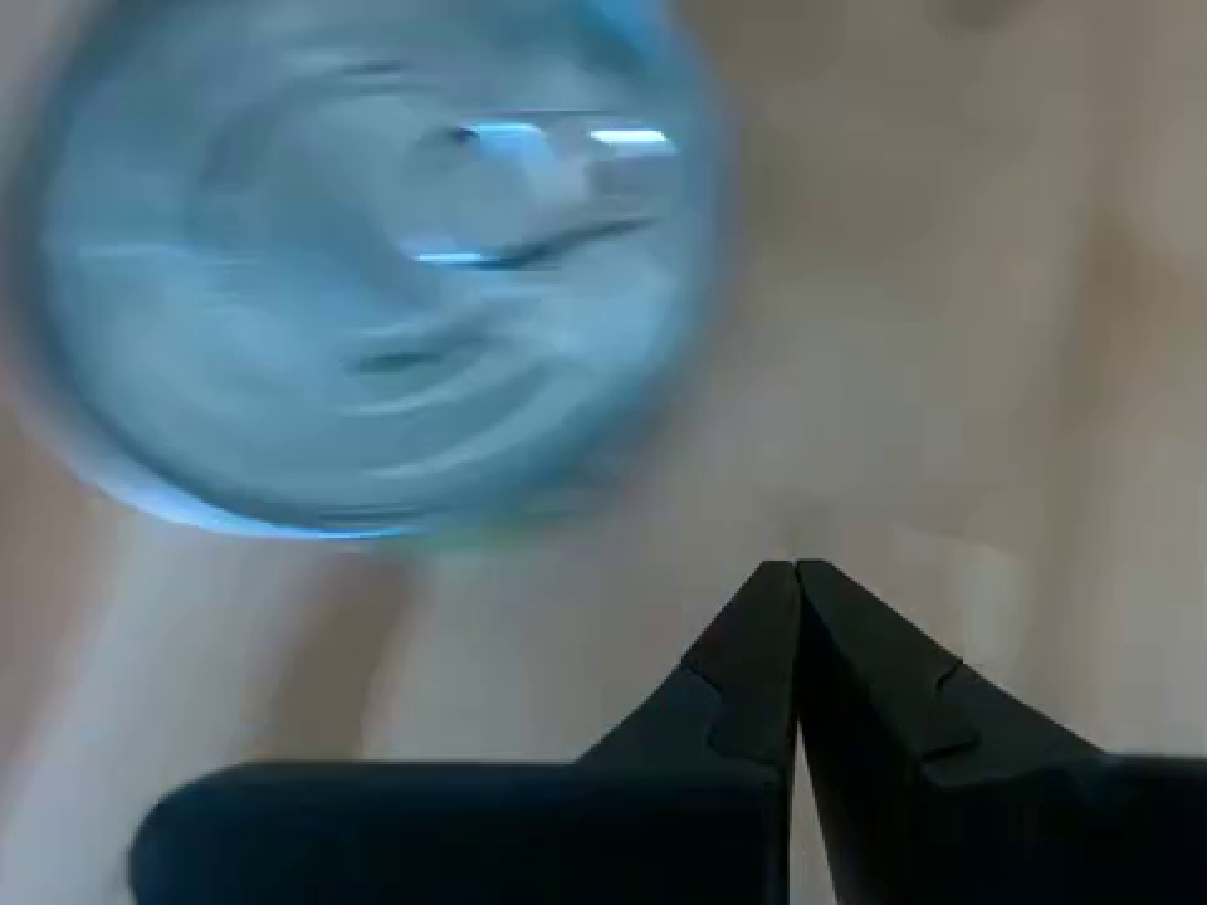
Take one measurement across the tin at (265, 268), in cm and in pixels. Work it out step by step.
Actual span ≈ 11.0 cm
Opposite edges: (8, 268), (712, 268)
Apparent span = 712 - 8 = 704 px
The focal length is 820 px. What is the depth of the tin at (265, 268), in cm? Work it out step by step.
Depth = focal length * actual span / apparent span = 820 * 11.0 / 704 = 12.8 cm
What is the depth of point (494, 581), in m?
0.121
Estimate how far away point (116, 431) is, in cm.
12.1
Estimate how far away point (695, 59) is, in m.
0.142
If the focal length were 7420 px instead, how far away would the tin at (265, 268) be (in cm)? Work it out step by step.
Depth = focal length * actual span / apparent span = 7420 * 11.0 / 704 = 115.9 cm
